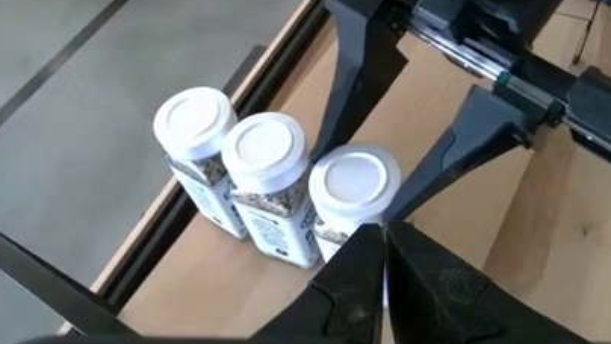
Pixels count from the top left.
1. I need to know if the surface at (x=604, y=203) is closer than 30 centimetres to the camera.
No
2. Quick one: depth of the surface at (x=111, y=65), in centimetres?
The image puts the surface at (x=111, y=65) at a depth of 184.7 centimetres.
3. What's the depth of the surface at (x=474, y=158) in this frame, in centimetres?
In this image, the depth of the surface at (x=474, y=158) is roughly 20.6 centimetres.
4. The surface at (x=189, y=52) closer than 100 centimetres to the lens?
No
5. Estimate how far from the lens the surface at (x=422, y=90) is. Report lengths in centimetres.
The camera depth at the surface at (x=422, y=90) is 39.9 centimetres.
6. Is the separation between the surface at (x=124, y=125) and the camera under 80 centimetres?
No
